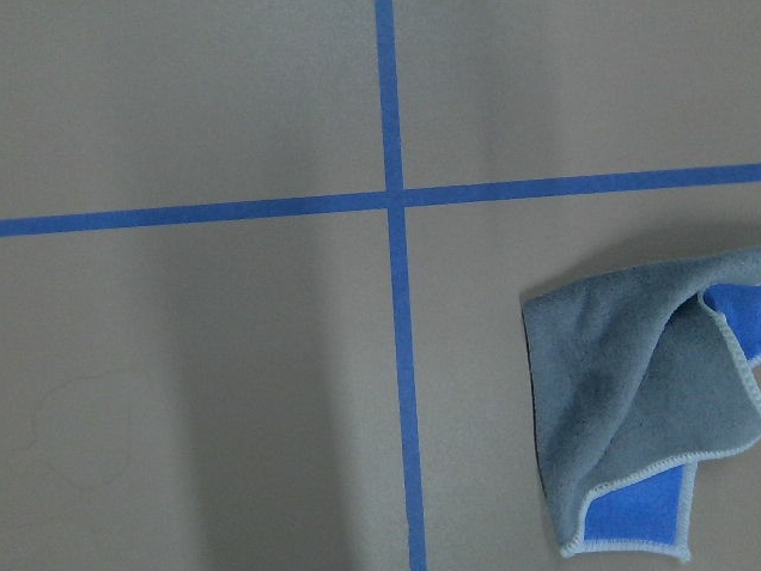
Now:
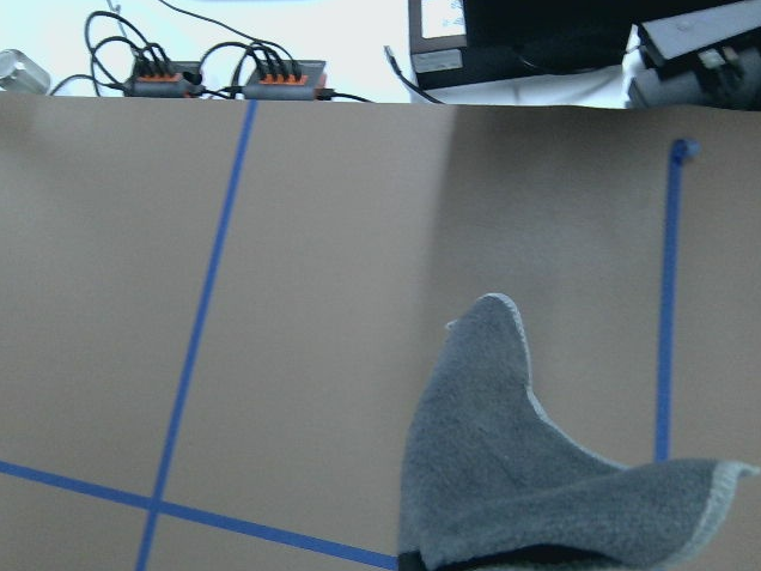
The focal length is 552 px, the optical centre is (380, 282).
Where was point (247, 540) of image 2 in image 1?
[22, 246]
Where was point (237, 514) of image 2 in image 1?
[0, 218]
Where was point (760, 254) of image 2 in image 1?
out of view
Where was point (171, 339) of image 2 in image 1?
out of view
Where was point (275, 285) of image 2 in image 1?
out of view
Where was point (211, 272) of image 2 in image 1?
out of view
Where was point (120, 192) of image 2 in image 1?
out of view
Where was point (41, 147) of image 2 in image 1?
out of view
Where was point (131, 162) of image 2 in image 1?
out of view
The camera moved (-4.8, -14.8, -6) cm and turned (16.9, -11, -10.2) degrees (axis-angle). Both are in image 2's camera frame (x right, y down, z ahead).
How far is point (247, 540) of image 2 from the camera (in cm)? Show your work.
In image 1: (22, 246)
Lens distortion: small
Corrected for the turn = (22, 246) rotated by (-16.9, 11, 10.2) degrees = (152, 357)
Shift in y = 357 - 540 = -183 px
Pixels from centre = 357 - 282 = 75 px
Depth = (focal length · move down - pixels from centre · move ahead) / shift = (552 · (-14.8) - 75 · (-6)) / (-183) = (-8169.6 - (-450)) / (-183) = -7719.6 / (-183) = 42.2 cm
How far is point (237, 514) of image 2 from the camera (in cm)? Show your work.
In image 1: (0, 218)
Lens distortion: small
Corrected for the turn = (0, 218) rotated by (-16.9, 11, 10.2) degrees = (142, 329)
Shift in y = 329 - 514 = -185 px
Pixels from centre = 329 - 282 = 47 px
Depth = (focal length · move down - pixels from centre · move ahead) / shift = (552 · (-14.8) - 47 · (-6)) / (-185) = (-8169.6 - (-282)) / (-185) = -7887.6 / (-185) = 42.6 cm
